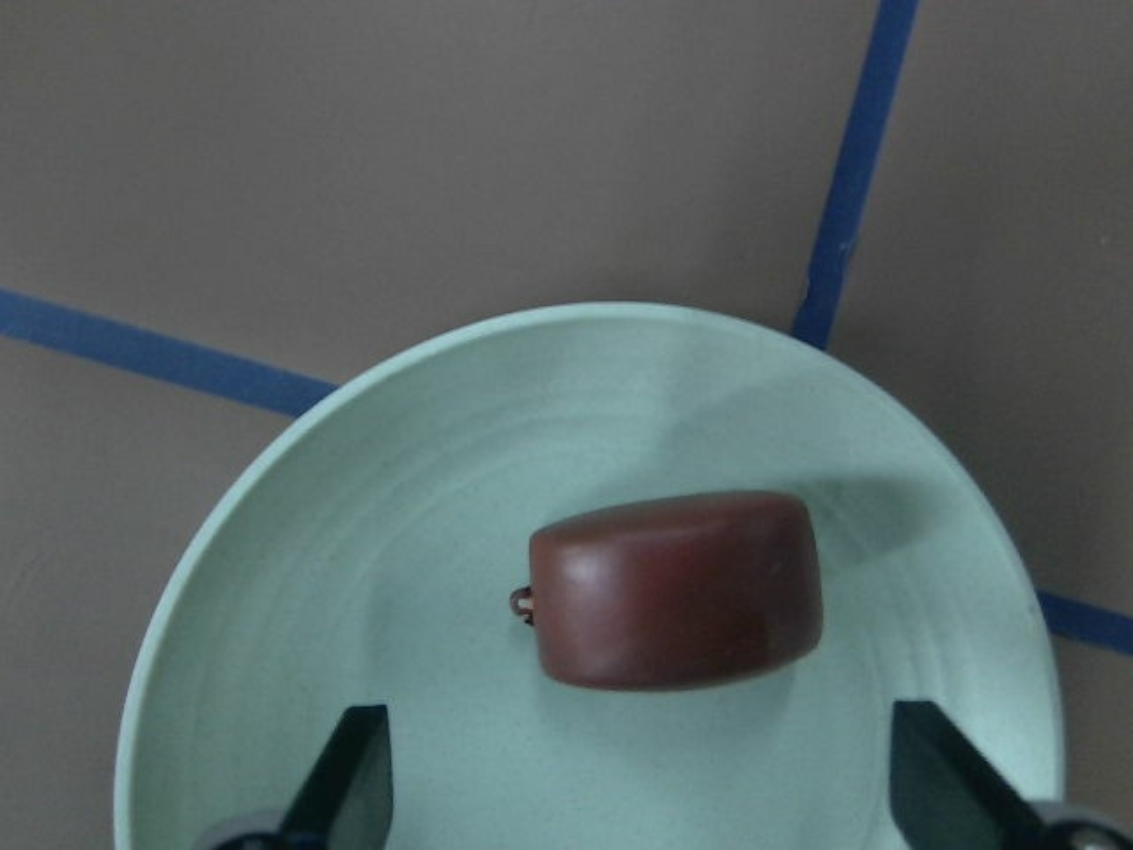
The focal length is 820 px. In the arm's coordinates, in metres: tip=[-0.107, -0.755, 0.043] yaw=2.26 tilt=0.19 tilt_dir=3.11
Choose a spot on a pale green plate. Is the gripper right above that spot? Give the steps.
Pale green plate: pixel (351, 574)
Going straight down, the gripper lands at: (609, 681)
Offset right in the image ≈ -0.057 m
Offset up in the image ≈ 0.026 m
Image right, in the arm's axes = (cos(yaw), sin(yaw)) = (cos(2.26), sin(2.26)) = (-0.636, 0.772)
Image up, in the arm's axes = (-sin(yaw), cos(yaw)) = (-0.772, -0.636)
Move = offset right × image right + offset up × image up = -0.057 × (-0.636, 0.772) + 0.026 × (-0.772, -0.636) = (0.016, -0.061) m
Goal = tip + move = (-0.107, -0.755) + (0.016, -0.061) = (-0.091, -0.816) m
Length of the move = √(0.016² + (-0.061)²) = 0.063 m
Lined up (within 0.02 m)? 0.063 ≥ 0.02, so no
